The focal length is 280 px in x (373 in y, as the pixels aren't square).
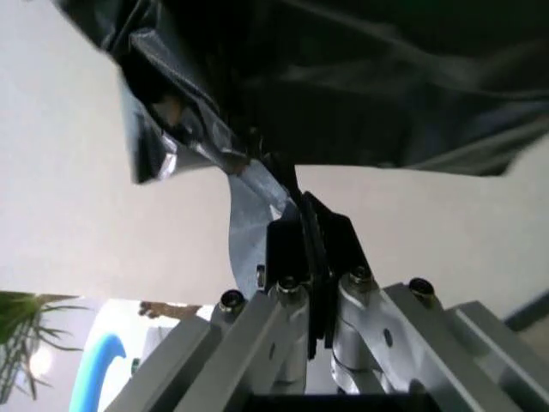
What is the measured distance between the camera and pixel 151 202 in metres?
0.392

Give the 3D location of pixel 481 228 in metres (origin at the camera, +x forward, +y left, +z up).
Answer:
(0.421, -0.322, -0.023)

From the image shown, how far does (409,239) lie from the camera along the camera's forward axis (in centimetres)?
44.6

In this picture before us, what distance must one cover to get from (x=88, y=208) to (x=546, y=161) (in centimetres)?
60.0

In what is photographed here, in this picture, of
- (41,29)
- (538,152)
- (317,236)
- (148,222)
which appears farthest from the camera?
(148,222)

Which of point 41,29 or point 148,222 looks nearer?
point 41,29

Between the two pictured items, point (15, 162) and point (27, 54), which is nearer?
point (27, 54)

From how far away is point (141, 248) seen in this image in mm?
470

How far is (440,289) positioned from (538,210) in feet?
0.687

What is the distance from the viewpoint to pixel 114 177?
0.359m

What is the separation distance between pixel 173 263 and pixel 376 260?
36.2cm

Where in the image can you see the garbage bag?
(249,184)

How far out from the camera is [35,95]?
28.4 cm

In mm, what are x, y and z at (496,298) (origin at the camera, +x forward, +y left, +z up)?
(573, -469, -140)

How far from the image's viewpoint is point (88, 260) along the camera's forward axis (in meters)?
0.494

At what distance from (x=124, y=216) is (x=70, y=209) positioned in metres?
0.074

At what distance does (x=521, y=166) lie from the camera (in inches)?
13.21

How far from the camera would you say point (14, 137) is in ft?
1.046
